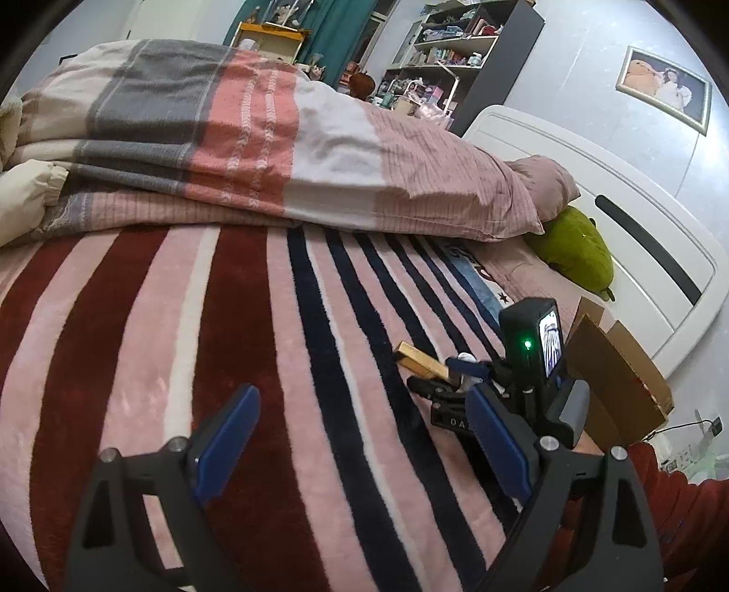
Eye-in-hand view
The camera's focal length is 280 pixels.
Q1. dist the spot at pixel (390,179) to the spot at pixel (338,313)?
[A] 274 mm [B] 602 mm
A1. A

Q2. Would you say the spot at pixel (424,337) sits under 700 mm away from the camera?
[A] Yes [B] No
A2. A

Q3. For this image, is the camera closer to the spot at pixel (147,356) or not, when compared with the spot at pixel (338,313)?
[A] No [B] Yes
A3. B

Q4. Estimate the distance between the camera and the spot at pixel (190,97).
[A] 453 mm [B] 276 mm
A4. B

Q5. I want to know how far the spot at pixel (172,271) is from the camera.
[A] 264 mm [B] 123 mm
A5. A

